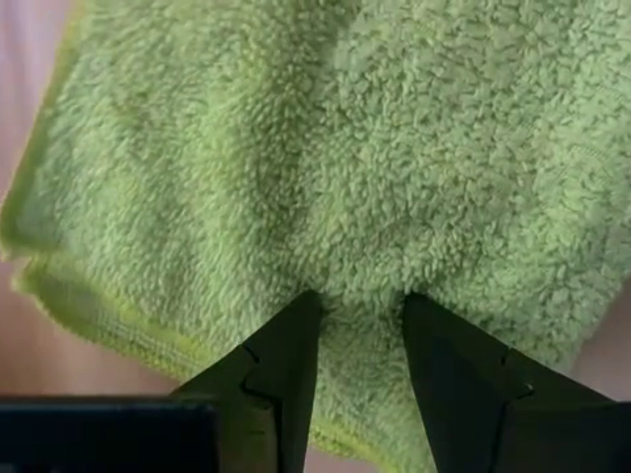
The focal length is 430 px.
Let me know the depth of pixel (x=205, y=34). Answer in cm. Approx. 9.9 centimetres.
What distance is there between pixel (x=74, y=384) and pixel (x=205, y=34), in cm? Approx. 10.5 centimetres.
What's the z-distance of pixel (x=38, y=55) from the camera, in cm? Approx. 10.7 centimetres.
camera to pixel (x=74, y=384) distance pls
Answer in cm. Approx. 12.7 centimetres.
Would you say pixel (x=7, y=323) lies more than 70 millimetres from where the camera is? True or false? True.
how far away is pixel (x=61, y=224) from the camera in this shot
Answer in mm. Approx. 113 millimetres.
